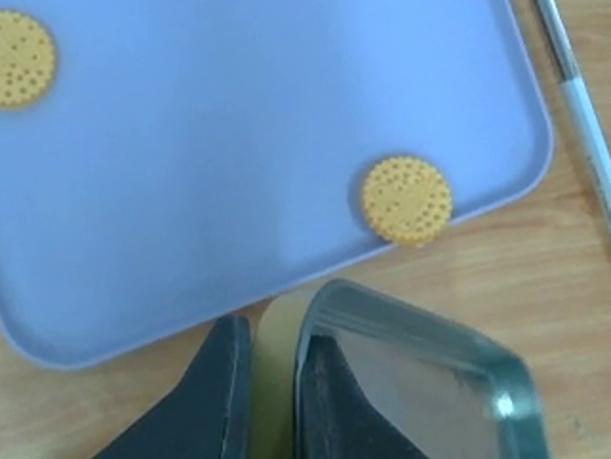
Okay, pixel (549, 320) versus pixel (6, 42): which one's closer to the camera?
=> pixel (6, 42)
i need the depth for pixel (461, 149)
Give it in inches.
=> 17.8
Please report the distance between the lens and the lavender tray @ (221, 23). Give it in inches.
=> 16.7
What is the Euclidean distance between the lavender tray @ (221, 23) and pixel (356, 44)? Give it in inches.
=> 2.9
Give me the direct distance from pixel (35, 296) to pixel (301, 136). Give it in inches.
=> 6.2
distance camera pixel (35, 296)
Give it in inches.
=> 15.7
